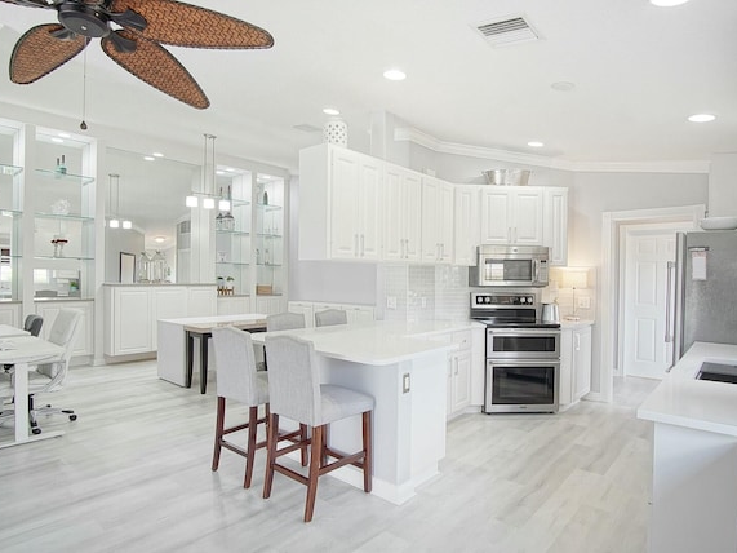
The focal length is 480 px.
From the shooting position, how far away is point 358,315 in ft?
19.8

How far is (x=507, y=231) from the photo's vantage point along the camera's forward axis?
499 centimetres

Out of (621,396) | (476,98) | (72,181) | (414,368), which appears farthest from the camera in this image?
(72,181)

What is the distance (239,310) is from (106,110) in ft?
11.6

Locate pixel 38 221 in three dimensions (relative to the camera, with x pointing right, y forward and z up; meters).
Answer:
(-4.31, 6.35, 0.72)

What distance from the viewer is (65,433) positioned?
3.83 meters

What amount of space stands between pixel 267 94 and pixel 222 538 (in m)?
3.30

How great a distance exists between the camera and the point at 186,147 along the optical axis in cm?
717

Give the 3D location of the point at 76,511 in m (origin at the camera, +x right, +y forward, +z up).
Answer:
(-1.59, 2.66, -1.28)

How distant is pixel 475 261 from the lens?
16.3ft

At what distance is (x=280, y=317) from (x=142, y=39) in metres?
2.46

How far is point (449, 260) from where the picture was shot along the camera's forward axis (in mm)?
4704

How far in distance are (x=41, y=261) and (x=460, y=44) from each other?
236 inches

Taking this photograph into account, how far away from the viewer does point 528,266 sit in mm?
4976

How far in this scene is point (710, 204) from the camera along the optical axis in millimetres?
4912

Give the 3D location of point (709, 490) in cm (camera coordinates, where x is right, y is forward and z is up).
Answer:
(119, 168, -75)

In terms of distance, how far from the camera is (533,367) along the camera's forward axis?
4606 millimetres

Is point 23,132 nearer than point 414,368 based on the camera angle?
No

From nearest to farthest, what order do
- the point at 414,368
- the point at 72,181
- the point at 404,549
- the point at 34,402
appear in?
1. the point at 404,549
2. the point at 414,368
3. the point at 34,402
4. the point at 72,181

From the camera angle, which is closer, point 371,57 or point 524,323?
point 371,57

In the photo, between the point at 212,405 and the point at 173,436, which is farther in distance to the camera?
the point at 212,405

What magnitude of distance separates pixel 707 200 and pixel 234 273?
21.7 ft

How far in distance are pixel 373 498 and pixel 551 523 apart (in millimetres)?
988
